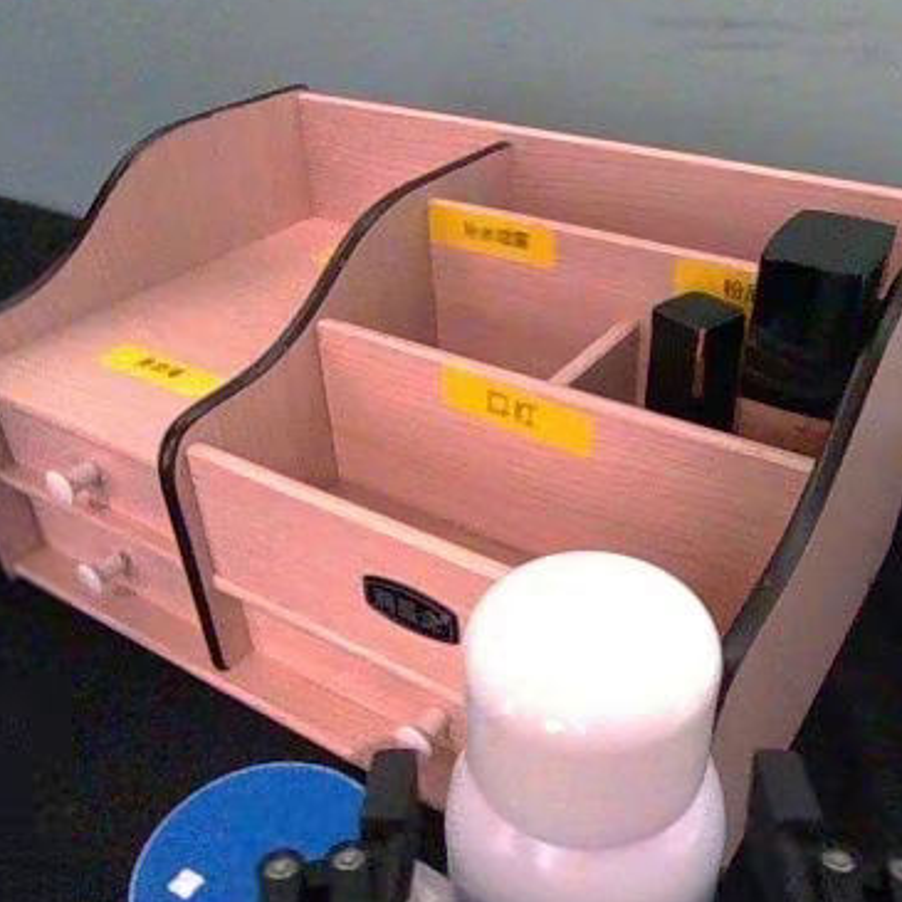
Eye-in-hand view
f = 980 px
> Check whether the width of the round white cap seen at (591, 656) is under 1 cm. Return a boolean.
false
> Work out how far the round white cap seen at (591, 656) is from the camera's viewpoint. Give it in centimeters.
approx. 12.5 cm
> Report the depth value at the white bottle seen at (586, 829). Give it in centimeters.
approx. 12.8 cm
